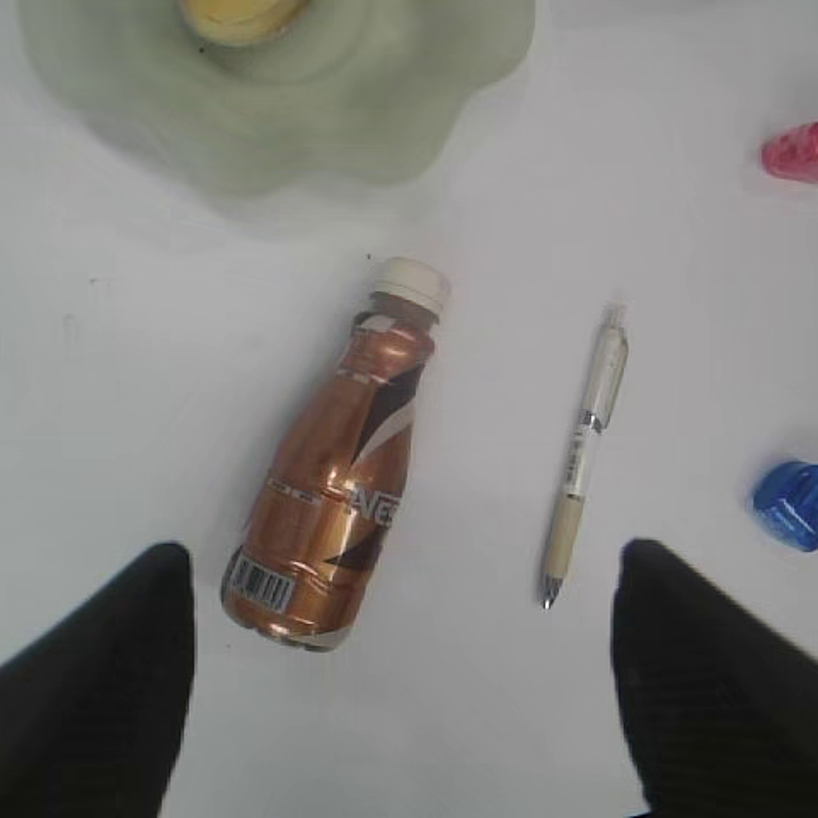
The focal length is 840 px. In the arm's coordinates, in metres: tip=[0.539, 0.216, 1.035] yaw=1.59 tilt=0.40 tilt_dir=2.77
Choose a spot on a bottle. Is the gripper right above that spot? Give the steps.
Bottle: at (304, 563)
Spot straight below the gripper: (309, 461)
Offset right in the picture ≈ -0.002 m
Offset up in the picture ≈ -0.039 m
Picture right, in the arm's axes = (cos(yaw), sin(yaw)) = (cos(1.59), sin(1.59)) = (-0.019, 1.000)
Picture up, in the arm's axes = (-sin(yaw), cos(yaw)) = (-1.000, -0.019)
Move = offset right × picture right + offset up × picture up = -0.002 × (-0.019, 1.000) + (-0.039) × (-1.000, -0.019) = (0.039, -0.001) m
Target = tip + move = (0.539, 0.216) + (0.039, -0.001) = (0.578, 0.215) m
Distance to move = √(0.039² + (-0.001)²) = 0.039 m
Lined up (within 0.02 m)? 0.039 ≥ 0.02, so no
